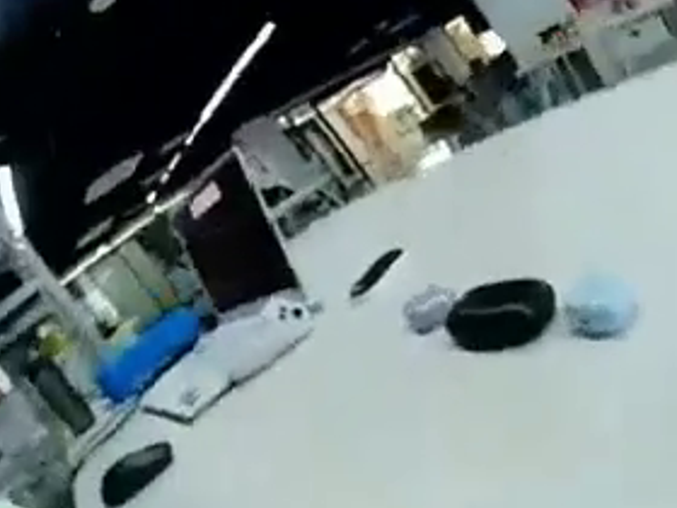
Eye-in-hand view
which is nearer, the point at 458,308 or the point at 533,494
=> point at 533,494
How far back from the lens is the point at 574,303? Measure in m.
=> 0.299
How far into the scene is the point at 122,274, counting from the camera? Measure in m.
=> 5.919
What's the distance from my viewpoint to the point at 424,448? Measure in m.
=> 0.290
